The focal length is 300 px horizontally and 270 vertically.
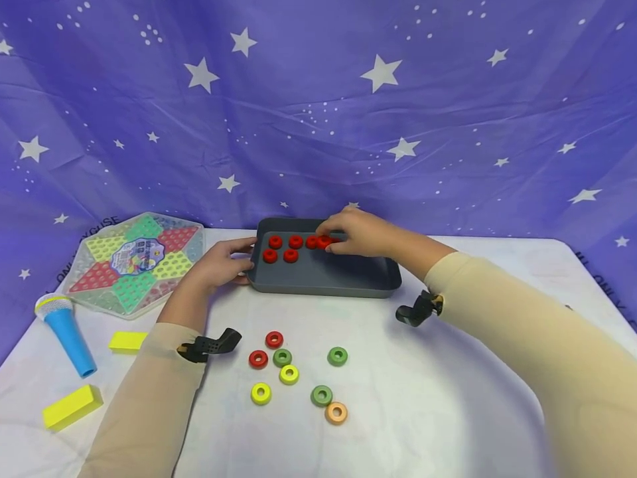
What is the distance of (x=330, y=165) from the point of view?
1.644 ft

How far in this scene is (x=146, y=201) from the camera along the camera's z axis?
0.634m

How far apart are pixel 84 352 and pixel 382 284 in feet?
1.680

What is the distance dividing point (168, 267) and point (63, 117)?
32.9 centimetres

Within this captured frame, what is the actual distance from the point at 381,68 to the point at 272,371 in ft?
1.580

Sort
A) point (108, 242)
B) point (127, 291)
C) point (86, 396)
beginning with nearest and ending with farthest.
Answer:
point (86, 396) < point (127, 291) < point (108, 242)

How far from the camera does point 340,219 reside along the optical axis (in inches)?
19.76

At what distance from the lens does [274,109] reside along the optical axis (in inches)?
16.47

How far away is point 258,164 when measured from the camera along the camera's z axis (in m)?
0.520

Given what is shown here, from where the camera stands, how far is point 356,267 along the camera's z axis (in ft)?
1.946

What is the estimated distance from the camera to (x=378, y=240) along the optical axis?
1.510 ft

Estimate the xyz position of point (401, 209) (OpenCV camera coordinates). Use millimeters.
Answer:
(158, -63, 606)

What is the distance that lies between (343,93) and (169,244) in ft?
1.476

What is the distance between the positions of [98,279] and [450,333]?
628mm

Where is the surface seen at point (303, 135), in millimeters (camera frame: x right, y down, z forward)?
(-23, -171, 451)

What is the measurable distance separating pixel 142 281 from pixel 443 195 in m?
0.576

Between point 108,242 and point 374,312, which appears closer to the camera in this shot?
point 374,312

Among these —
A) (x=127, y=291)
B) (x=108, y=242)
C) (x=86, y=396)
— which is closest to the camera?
(x=86, y=396)

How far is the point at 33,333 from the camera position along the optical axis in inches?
17.84

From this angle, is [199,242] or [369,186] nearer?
[369,186]

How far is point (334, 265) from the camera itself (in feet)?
1.948

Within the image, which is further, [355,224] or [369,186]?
[369,186]

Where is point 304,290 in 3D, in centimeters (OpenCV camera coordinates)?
(-2.6, 10.4, 55.2)
